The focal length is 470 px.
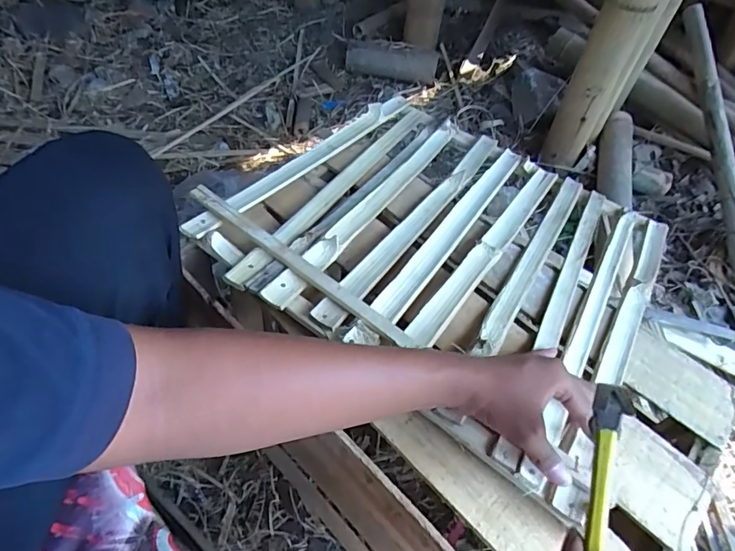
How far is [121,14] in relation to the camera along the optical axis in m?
1.34

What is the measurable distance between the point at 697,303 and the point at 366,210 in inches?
30.87

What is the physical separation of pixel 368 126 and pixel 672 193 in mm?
834

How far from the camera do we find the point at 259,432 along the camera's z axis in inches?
13.51

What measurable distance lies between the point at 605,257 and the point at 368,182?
1.091 feet

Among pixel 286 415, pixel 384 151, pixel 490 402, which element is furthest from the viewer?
pixel 384 151

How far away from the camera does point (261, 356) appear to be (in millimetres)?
337

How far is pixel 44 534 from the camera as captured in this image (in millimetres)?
448

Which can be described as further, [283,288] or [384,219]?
[384,219]

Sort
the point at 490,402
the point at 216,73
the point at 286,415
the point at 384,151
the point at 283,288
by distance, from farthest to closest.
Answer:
the point at 216,73, the point at 384,151, the point at 283,288, the point at 490,402, the point at 286,415

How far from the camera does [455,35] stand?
62.02 inches

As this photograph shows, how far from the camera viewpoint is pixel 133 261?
1.401 ft

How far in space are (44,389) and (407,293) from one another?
355 millimetres

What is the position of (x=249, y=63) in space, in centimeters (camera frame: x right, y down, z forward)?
(-34.2, -61.5, 136.3)

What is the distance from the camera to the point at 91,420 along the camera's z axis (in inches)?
10.49

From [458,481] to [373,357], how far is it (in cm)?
15.2

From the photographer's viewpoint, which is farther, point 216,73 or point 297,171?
point 216,73

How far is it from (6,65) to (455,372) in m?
1.37

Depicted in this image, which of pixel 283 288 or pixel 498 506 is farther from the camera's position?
pixel 283 288

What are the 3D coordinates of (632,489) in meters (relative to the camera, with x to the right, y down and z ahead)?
(0.246, 0.199, 0.445)

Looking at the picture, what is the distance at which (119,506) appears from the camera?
1.554ft

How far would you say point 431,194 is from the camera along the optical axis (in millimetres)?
671

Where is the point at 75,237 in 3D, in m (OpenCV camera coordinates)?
(-0.248, -0.032, 0.400)
